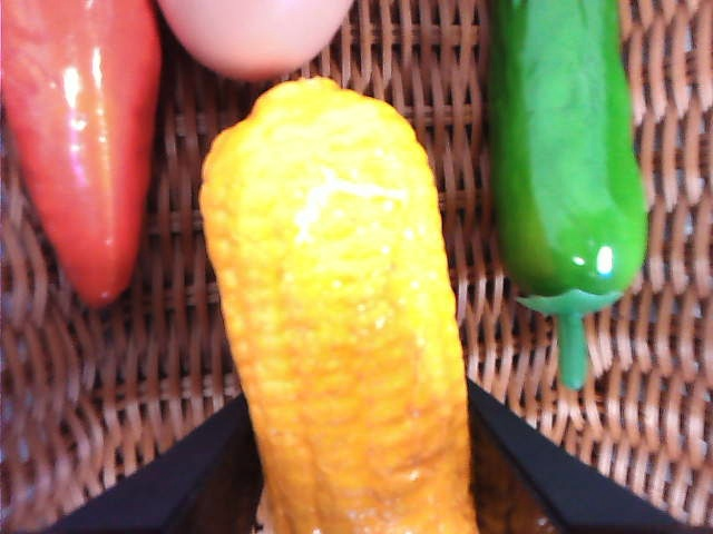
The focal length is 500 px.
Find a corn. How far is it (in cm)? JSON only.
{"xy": [345, 310], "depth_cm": 7.9}
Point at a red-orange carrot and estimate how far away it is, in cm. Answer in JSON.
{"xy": [77, 144], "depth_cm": 10.5}
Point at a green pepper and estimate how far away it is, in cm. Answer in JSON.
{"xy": [568, 167], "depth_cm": 11.3}
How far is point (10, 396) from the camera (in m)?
0.12
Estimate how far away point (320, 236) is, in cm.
7.8
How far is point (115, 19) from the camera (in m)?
0.10
